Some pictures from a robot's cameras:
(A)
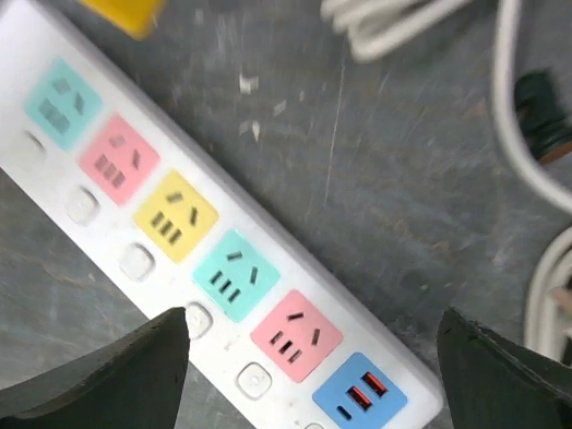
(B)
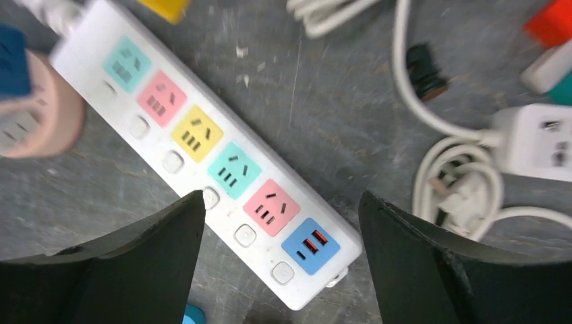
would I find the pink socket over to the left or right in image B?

left

